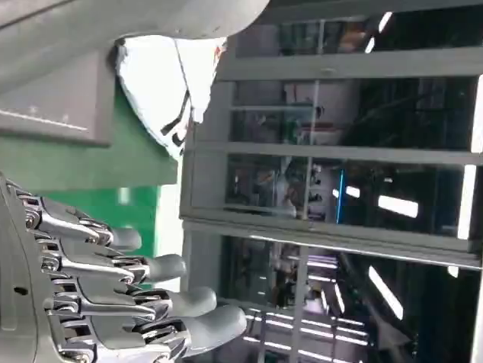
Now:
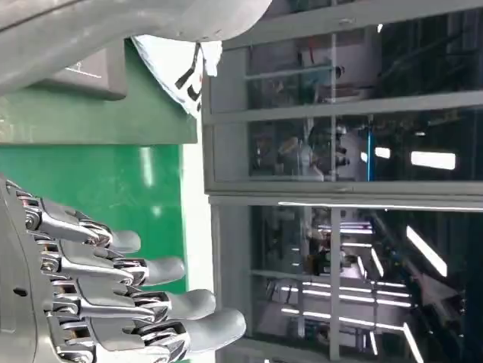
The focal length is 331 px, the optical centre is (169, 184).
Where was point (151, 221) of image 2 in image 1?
hidden
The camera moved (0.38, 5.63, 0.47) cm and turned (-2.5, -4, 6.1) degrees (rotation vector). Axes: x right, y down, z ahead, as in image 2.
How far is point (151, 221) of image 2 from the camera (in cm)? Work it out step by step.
Same point in image 1: hidden, so can't triangulate
Depth by eye ≈ 65.1 cm
